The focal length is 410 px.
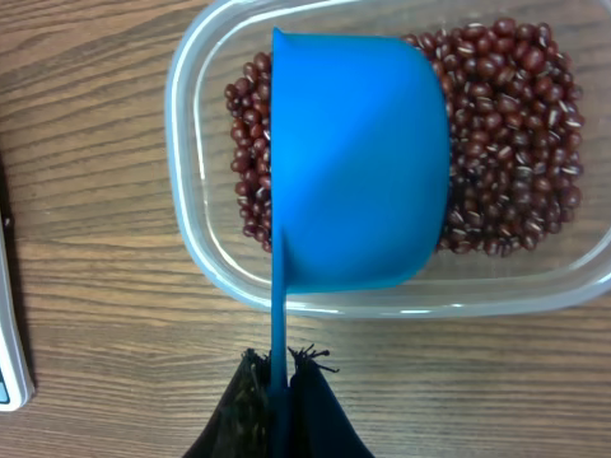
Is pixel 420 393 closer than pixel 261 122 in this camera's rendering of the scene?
No

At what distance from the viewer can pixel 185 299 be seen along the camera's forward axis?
23.8cm

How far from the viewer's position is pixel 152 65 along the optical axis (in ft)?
0.723

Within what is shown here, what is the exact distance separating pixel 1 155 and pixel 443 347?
0.921ft

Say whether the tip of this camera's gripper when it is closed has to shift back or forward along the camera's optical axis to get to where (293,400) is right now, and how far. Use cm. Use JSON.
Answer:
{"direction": "back", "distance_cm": 2.0}

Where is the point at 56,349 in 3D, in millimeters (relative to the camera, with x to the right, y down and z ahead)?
(-161, 78, 259)

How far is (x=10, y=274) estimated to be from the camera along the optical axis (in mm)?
257

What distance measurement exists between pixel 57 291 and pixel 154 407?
0.095 meters

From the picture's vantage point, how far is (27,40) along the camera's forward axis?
23.1cm

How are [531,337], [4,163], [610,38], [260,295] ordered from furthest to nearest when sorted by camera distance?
[4,163], [531,337], [610,38], [260,295]

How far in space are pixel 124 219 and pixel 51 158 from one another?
59mm

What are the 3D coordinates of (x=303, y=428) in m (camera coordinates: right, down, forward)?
(0.000, 0.031, 0.065)

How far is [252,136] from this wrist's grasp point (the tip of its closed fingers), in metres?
0.106

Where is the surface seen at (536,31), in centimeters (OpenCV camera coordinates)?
(8.4, -7.2, 15.2)

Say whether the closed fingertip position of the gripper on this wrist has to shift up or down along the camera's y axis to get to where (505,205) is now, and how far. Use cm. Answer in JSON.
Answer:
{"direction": "up", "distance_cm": 4.4}

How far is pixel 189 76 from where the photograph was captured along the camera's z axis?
14.4 cm

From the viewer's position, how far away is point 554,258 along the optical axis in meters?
0.199

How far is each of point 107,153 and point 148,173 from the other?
0.092 feet

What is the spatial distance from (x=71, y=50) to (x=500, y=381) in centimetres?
29.3

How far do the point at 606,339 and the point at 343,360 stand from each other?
0.418 feet

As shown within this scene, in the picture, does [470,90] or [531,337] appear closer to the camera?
[470,90]

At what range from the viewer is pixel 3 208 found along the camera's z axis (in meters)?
0.250

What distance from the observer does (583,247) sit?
196 mm

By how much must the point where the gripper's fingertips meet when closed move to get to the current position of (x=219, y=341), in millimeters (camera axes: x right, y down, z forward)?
(-46, 31, 143)

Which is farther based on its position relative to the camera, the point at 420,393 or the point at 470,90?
the point at 420,393

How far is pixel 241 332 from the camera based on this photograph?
234 millimetres

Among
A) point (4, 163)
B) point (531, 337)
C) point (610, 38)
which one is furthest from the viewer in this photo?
point (4, 163)
